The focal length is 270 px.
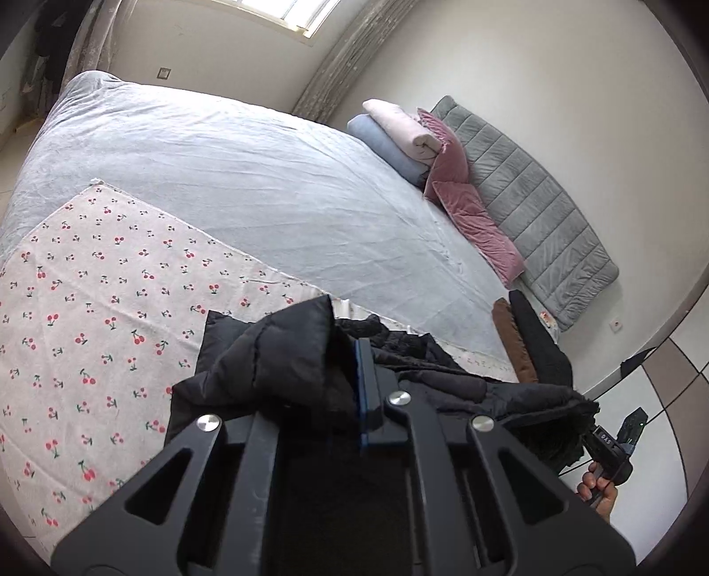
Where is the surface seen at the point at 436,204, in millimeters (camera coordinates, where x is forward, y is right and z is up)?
(1369, 484, 442)

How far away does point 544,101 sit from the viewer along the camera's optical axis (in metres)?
1.17

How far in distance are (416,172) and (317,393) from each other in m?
1.45

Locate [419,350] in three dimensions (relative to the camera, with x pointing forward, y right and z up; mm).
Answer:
(438, 122, -107)

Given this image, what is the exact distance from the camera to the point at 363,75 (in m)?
1.89

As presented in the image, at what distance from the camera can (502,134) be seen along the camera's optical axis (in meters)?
1.40

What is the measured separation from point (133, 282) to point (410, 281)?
1.820 ft

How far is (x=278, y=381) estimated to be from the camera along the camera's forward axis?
0.261 ft

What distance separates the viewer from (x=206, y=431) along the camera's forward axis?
62mm

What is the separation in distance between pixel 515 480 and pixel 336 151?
113.3cm

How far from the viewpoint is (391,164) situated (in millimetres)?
1360

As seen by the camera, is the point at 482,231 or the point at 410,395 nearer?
the point at 410,395

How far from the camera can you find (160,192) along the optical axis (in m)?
0.34

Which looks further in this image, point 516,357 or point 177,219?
point 516,357

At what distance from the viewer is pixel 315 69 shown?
1.65 m

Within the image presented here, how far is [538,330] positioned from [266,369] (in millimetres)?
893

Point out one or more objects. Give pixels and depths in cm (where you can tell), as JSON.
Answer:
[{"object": "cherry-print sheet", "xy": [89, 288]}, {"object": "black puffer jacket", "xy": [283, 367], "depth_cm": 8.2}]

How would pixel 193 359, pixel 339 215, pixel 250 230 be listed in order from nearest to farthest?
1. pixel 193 359
2. pixel 250 230
3. pixel 339 215
